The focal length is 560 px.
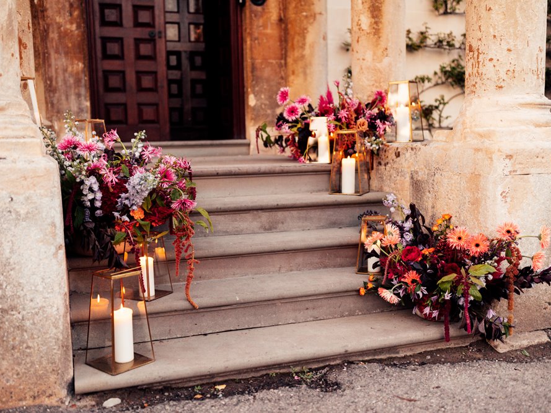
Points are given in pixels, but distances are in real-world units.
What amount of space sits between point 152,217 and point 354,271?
1227 mm

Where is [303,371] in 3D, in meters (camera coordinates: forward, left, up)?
(2.49, -0.12, -0.73)

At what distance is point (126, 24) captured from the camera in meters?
6.05

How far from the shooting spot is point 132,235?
8.63ft

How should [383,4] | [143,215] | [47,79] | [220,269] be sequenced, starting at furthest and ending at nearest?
1. [47,79]
2. [383,4]
3. [220,269]
4. [143,215]

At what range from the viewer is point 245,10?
236 inches

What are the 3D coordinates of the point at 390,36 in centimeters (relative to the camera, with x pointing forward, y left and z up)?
(427, -87, 129)

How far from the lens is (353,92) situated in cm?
437

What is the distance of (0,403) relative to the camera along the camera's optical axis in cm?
217

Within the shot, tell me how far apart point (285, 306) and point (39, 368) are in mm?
1185

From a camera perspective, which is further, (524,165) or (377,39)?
(377,39)

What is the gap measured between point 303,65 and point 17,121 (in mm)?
4030

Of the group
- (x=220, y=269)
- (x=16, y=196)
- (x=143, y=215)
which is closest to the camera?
(x=16, y=196)

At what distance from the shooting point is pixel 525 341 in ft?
9.22

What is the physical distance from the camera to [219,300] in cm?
271

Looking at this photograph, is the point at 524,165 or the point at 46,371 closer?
the point at 46,371

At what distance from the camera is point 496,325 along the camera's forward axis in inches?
106

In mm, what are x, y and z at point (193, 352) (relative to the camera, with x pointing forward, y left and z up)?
(2485, 366, -648)

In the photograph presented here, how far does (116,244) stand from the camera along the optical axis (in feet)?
8.45

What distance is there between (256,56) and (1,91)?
13.3 feet

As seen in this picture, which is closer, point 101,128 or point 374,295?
point 374,295

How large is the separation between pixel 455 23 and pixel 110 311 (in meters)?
5.93

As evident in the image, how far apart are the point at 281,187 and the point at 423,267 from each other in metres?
1.39
